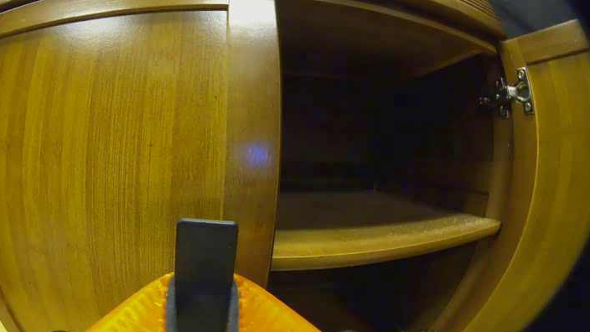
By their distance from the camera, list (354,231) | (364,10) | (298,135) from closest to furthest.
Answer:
1. (364,10)
2. (354,231)
3. (298,135)

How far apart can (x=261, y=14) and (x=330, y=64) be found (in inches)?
11.17

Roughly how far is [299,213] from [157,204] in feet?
0.650

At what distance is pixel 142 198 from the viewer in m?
0.137

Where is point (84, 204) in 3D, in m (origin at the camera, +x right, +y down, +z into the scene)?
(-0.127, 0.031, 0.126)

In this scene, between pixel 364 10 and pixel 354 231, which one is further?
pixel 354 231

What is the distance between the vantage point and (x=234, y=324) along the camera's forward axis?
8.8 centimetres

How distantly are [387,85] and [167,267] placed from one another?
0.483 m

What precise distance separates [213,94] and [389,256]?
195 mm

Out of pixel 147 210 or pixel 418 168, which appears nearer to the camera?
pixel 147 210

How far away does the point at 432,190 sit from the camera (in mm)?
359

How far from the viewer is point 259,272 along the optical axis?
0.155m

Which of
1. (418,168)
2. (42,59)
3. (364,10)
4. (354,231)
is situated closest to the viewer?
(42,59)

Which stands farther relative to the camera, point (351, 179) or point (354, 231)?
point (351, 179)

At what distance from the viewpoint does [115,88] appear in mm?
126

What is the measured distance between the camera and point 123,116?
12.9 cm

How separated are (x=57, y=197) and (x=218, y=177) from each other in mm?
110

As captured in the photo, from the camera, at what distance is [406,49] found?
280mm

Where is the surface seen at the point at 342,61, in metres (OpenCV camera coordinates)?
(0.082, -0.173, 0.378)

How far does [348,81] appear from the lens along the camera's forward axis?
496 millimetres

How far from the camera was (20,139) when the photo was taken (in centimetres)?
10.8

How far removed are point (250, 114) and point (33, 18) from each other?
0.192 meters

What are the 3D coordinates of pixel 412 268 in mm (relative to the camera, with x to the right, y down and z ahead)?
(211, 189, 389)
